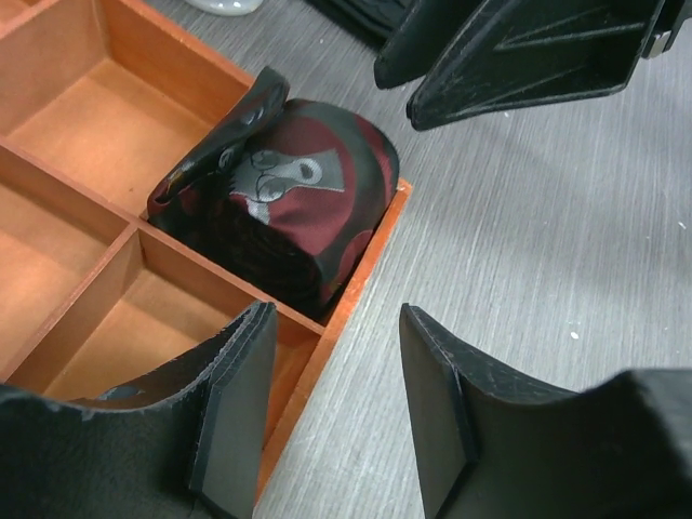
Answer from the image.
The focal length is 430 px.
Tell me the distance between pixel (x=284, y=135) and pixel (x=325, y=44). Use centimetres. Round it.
Close to 15 centimetres.
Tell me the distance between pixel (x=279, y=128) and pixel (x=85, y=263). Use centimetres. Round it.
Close to 11 centimetres.
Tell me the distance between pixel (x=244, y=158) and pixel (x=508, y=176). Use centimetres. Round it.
Close to 22 centimetres.
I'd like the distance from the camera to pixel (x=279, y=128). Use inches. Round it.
Roughly 7 inches from the viewpoint.
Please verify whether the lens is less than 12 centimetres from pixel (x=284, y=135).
no
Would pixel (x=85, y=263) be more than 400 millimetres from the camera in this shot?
no
